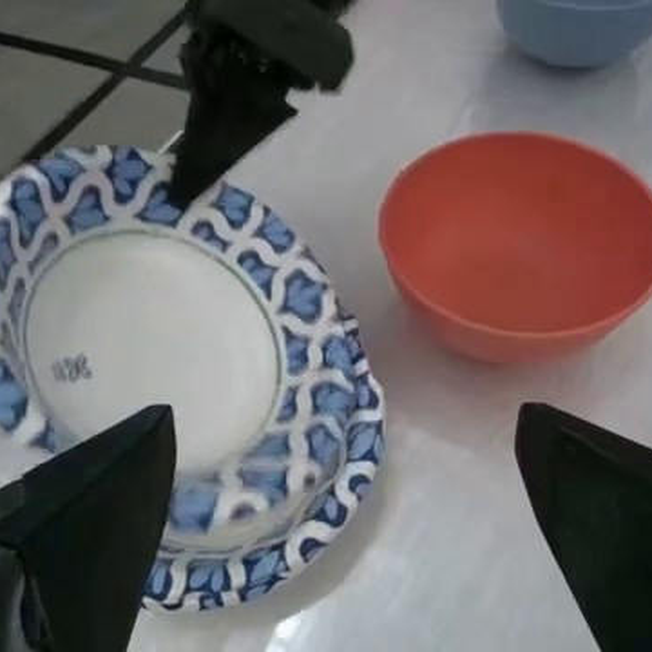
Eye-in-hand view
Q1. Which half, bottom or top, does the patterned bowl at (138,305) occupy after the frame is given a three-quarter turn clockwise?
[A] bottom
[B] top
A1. [A]

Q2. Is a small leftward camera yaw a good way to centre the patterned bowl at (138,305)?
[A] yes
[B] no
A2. [A]

